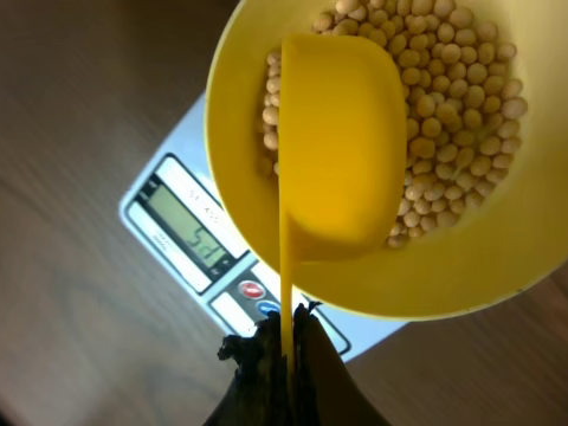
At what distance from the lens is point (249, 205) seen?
13.8 centimetres

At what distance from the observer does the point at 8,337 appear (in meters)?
0.30

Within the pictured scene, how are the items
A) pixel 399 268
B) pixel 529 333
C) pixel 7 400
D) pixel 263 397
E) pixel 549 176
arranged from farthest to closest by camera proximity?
pixel 7 400 > pixel 529 333 > pixel 399 268 > pixel 549 176 > pixel 263 397

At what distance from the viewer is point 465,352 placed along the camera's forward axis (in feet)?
0.68

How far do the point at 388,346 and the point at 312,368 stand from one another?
169 mm

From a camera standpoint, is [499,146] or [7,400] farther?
[7,400]

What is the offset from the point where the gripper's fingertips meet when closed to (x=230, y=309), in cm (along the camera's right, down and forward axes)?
(-2.9, 2.1, 12.5)

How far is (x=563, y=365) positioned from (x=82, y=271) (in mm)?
293

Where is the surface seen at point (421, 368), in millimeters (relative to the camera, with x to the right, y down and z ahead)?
(78, 87, 216)

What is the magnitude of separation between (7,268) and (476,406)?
32.8 cm

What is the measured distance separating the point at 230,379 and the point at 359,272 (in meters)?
0.15

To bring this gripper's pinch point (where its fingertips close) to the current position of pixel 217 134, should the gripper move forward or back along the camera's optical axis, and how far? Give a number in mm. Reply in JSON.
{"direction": "forward", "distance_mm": 34}

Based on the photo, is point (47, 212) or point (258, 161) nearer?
point (258, 161)

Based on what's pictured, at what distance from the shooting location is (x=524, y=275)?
4.40 inches

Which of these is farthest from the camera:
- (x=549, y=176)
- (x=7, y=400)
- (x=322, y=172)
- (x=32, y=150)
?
(x=7, y=400)

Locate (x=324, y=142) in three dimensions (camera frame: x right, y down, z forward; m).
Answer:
(0.009, -0.016, 0.086)

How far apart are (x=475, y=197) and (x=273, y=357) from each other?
0.341ft

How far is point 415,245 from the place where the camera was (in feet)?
0.49

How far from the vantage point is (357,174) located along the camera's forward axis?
0.09 meters

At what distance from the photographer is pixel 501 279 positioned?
0.12 m

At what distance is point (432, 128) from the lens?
13.6 centimetres

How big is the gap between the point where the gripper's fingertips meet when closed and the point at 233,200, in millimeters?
56

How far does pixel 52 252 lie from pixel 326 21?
0.24 metres

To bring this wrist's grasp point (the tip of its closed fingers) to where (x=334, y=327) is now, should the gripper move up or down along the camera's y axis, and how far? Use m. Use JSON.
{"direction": "down", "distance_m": 0.025}

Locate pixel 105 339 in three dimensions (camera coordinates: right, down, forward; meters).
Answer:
(-0.128, 0.091, 0.274)

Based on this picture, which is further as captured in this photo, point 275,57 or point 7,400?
point 7,400

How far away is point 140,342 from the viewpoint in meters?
0.27
